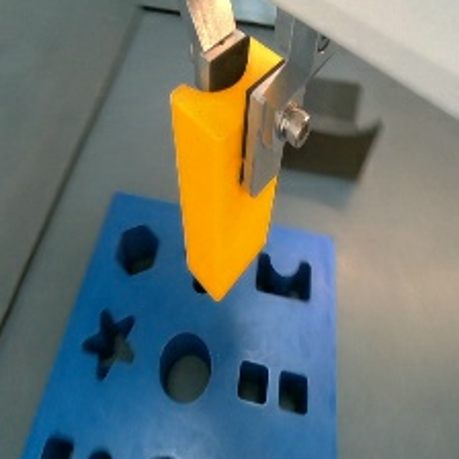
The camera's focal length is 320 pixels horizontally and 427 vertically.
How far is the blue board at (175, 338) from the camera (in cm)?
27.2
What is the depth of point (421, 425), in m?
0.292
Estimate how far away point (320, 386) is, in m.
0.258
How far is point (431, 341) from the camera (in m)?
0.324
